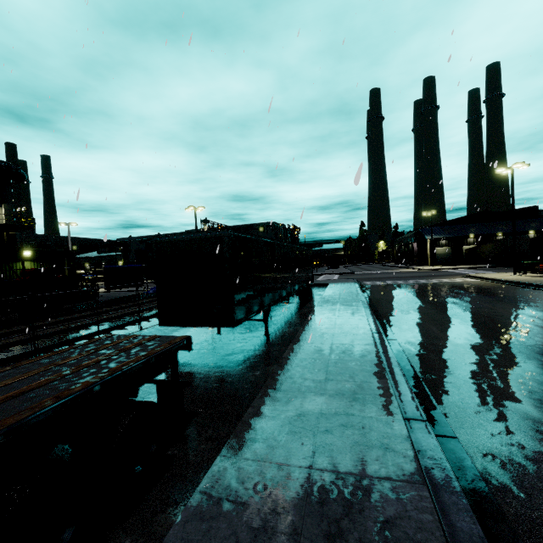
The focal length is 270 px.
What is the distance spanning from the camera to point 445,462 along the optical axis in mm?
3244

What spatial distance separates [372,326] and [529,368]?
426 cm

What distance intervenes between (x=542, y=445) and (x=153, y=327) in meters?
12.6

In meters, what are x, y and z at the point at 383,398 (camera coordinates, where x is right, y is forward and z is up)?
(1.99, 4.85, -2.26)

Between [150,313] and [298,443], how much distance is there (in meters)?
14.1

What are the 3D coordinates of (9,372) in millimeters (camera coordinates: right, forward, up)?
(-3828, 3971, -1483)

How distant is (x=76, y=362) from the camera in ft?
14.0

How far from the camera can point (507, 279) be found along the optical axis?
2223cm

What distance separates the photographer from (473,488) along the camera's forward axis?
3.12 metres

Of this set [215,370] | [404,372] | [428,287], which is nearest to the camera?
[404,372]

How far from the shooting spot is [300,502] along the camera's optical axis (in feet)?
9.35

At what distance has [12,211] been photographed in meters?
29.2

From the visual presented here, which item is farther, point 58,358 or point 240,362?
point 240,362

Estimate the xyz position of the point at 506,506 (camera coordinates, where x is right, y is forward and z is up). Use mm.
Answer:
(2566, 2959, -2557)

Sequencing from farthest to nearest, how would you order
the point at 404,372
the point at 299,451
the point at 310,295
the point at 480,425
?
the point at 310,295, the point at 404,372, the point at 480,425, the point at 299,451

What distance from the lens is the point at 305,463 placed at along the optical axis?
3.39 meters

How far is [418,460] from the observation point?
3328mm

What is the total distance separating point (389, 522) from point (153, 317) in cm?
1348

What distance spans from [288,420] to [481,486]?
2.47 meters

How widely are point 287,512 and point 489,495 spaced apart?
2294 millimetres

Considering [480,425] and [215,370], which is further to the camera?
[215,370]

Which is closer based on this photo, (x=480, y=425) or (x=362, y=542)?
(x=362, y=542)

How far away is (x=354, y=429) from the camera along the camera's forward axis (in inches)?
158
